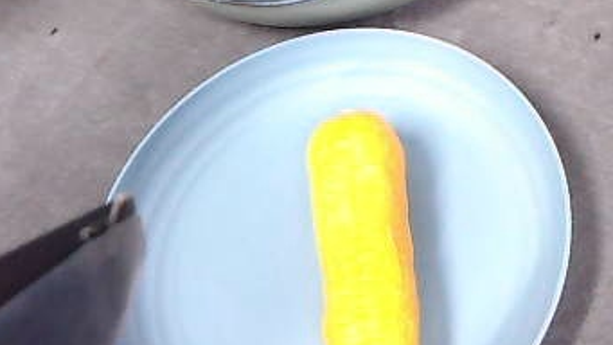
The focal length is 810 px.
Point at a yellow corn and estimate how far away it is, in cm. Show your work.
Pixel: (355, 159)
Opposite edges: (324, 285), (414, 277)
Size in pixels = √((414 − 324)² + (285 − 277)²) = 90 px
Real size ≈ 3.4 cm
Distance from the camera = focal length × real size / size in pixels = 810 × 3.4 / 90 = 30.6 cm
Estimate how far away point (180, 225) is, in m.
0.364
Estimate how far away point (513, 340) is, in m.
0.306
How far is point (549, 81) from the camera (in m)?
0.386
